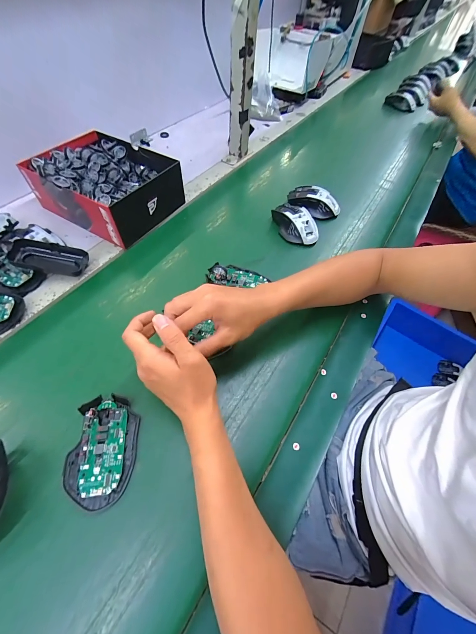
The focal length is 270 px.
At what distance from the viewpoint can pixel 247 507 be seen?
243 mm

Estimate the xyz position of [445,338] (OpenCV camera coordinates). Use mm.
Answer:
(815, 84, 1047)

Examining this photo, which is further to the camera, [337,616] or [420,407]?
[337,616]

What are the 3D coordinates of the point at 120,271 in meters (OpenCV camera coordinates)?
(-0.208, -0.081, 0.473)

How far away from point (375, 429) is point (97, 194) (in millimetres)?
601

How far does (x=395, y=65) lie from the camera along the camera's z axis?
1.38 m

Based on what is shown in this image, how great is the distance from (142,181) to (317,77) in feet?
2.56

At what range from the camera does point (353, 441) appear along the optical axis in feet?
1.43

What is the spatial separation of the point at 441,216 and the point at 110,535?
1.29 m

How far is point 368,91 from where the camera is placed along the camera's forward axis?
124.8 centimetres

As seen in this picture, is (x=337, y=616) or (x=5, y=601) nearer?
(x=5, y=601)

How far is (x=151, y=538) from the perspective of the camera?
273 millimetres

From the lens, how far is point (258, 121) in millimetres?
833

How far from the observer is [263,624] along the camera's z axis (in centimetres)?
19.9

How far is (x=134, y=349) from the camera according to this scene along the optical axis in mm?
279

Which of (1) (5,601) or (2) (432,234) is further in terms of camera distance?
(2) (432,234)

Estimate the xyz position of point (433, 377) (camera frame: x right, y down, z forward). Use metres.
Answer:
(0.744, 0.230, 1.012)

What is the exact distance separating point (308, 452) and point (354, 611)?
84.8cm

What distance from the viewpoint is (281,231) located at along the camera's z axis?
1.763 feet

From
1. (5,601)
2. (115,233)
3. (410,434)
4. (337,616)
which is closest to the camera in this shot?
(5,601)

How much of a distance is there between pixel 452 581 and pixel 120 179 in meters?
0.75

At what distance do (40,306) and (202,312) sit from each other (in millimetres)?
304

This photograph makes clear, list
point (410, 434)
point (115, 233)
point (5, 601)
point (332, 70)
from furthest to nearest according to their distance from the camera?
point (332, 70) → point (115, 233) → point (410, 434) → point (5, 601)
